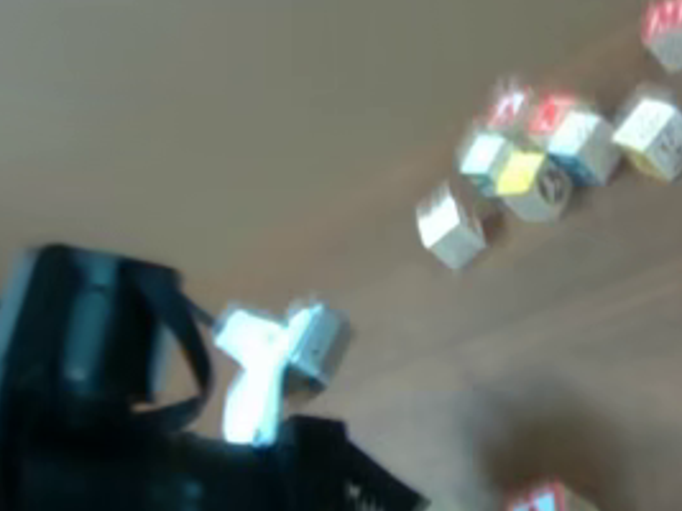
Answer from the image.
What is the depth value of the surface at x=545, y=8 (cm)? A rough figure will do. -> 57 centimeters
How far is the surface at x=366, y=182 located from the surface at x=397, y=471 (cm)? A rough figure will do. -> 32 centimeters
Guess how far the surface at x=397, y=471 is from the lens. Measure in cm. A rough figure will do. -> 48 centimeters
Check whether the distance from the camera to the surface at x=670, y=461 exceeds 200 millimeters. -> Yep
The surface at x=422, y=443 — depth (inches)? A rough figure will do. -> 19 inches
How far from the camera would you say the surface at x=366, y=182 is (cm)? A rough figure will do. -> 74 centimeters
